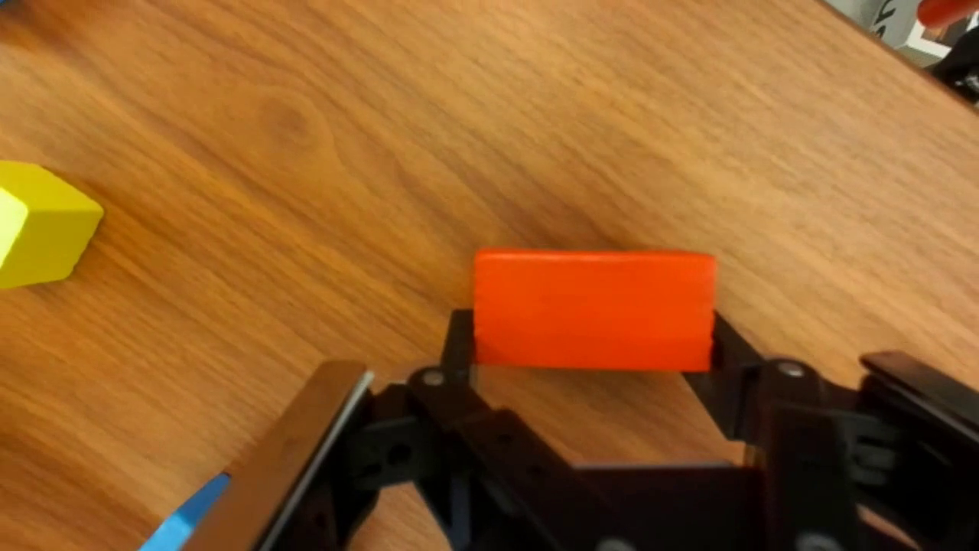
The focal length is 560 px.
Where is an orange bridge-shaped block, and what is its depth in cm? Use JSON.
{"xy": [594, 307], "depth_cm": 14.6}
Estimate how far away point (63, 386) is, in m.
0.189
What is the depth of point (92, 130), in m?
0.178
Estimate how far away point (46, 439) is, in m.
0.191
